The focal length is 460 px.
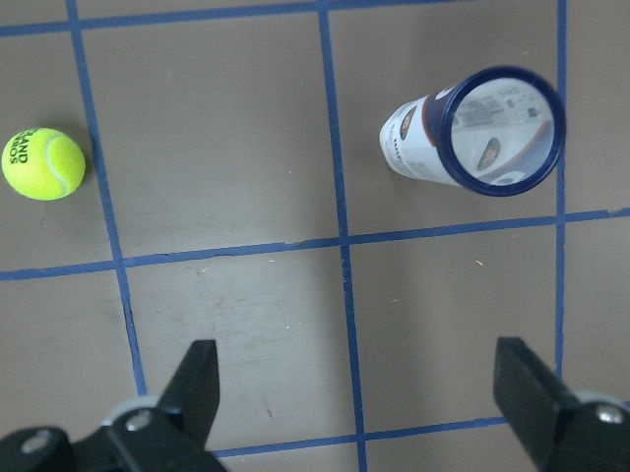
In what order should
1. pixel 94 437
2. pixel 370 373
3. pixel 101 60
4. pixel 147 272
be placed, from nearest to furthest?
pixel 94 437, pixel 101 60, pixel 147 272, pixel 370 373

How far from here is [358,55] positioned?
459 millimetres

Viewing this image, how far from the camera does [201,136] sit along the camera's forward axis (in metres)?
0.463

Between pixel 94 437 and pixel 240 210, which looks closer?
pixel 94 437

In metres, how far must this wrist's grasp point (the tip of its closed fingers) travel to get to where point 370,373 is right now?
0.387

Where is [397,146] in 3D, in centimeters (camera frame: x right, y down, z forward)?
(6.4, -7.6, 39.8)

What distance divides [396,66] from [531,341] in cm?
34.4

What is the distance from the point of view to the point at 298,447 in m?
0.537

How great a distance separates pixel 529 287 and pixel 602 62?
25.0 centimetres

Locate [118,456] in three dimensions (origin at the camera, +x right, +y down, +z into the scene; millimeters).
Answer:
(-40, 43, 89)

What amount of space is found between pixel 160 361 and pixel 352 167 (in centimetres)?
29.7

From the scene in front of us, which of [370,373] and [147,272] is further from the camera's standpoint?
[370,373]

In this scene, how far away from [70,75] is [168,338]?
0.285 metres

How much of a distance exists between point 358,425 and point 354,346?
99mm

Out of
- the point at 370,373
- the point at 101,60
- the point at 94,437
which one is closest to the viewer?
the point at 94,437

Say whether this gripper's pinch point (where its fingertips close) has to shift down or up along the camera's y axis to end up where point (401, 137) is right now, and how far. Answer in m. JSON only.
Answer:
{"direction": "up", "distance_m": 0.118}

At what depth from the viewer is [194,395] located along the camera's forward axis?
4.63 inches

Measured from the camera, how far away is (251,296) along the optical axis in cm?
49.8

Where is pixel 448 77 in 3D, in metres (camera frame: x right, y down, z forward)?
(0.127, -0.160, 0.468)

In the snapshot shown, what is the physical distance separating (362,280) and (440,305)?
0.093 meters

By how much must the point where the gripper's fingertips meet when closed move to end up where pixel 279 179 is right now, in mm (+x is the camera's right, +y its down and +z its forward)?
(-57, -95, 317)

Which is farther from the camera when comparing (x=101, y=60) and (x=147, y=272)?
(x=147, y=272)

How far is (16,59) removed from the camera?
1.437 ft

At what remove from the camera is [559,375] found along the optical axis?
0.542m

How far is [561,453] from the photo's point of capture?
0.258 feet

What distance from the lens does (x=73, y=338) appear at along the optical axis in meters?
0.494

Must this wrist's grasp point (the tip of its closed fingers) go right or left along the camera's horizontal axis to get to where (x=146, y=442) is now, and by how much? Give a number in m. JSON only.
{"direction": "left", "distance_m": 0.047}
